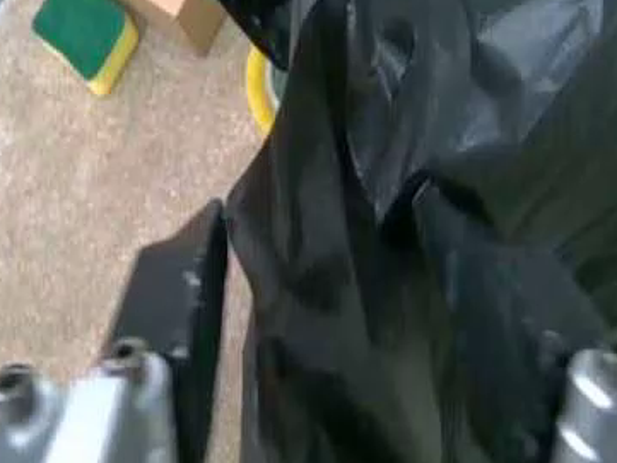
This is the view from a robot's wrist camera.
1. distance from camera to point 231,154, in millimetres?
Somewhere near 514 mm.
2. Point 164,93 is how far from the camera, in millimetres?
Maybe 549 mm.
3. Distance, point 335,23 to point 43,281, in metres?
Straight line: 0.498 m.
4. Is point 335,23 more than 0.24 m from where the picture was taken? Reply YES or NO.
NO.
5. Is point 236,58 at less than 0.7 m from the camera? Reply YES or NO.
YES.
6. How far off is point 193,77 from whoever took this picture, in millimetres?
Looks like 545 mm.
